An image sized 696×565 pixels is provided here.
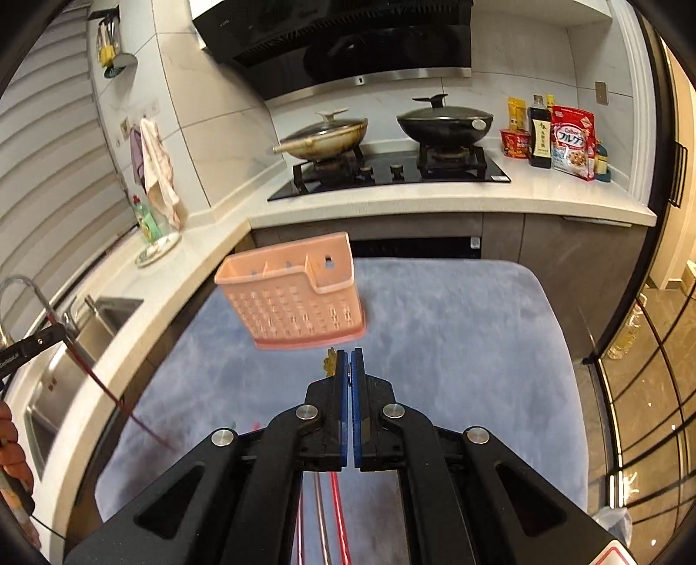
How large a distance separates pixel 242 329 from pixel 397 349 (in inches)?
11.28

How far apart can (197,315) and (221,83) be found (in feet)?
2.914

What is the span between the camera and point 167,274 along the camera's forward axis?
614 millimetres

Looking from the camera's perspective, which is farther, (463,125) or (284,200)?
(284,200)

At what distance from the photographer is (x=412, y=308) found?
43.4cm

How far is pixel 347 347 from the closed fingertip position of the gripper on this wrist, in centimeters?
27.2

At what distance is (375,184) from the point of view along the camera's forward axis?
73.4 cm

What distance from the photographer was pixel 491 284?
1.425 ft

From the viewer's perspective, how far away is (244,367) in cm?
40.2

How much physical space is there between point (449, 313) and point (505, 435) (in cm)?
21.4

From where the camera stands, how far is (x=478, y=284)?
44.2cm

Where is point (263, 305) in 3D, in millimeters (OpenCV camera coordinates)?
(-120, 19, 362)

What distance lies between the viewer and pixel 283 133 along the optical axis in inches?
44.27

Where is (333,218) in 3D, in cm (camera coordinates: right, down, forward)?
(-4.5, -20.2, 72.1)

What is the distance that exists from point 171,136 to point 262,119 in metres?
0.521

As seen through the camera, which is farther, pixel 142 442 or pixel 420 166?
pixel 420 166

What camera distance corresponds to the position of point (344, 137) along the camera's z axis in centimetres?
76.7

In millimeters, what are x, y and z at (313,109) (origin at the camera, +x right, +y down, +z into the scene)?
(-166, -831, 1017)

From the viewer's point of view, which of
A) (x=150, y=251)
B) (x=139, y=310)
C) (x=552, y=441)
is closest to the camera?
(x=552, y=441)

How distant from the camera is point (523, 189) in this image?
0.576 meters

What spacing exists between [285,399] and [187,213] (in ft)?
2.674

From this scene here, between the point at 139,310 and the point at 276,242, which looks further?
the point at 276,242

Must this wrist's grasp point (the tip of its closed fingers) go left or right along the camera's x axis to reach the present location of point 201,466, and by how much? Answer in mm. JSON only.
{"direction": "left", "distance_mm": 40}

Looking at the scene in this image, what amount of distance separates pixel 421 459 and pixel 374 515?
0.249 meters

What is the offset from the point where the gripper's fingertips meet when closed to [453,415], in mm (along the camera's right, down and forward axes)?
(125, 112, 155)

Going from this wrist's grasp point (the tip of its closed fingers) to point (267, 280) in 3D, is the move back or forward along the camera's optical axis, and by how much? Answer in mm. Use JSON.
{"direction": "forward", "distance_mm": 200}

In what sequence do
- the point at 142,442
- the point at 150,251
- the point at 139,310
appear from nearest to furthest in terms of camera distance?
1. the point at 142,442
2. the point at 139,310
3. the point at 150,251
